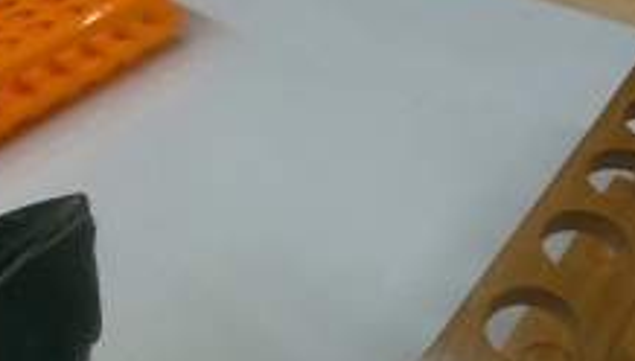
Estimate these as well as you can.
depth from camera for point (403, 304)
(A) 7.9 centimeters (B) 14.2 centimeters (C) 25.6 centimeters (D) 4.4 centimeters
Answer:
C
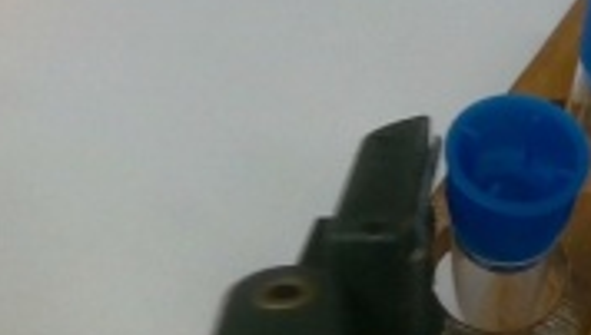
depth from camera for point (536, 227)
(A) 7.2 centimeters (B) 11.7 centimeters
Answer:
A
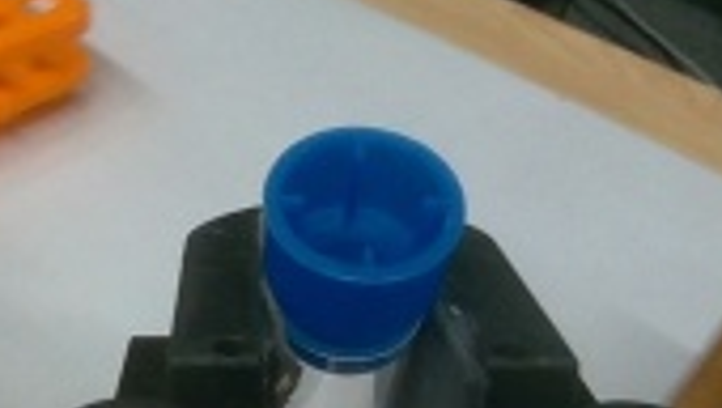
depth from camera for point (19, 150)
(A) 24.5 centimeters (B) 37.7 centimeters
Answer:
B
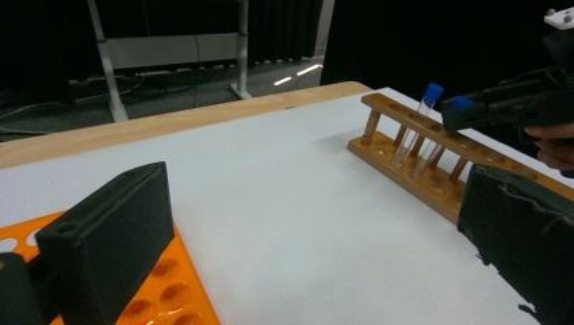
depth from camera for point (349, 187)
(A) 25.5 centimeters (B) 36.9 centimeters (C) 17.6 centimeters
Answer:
B
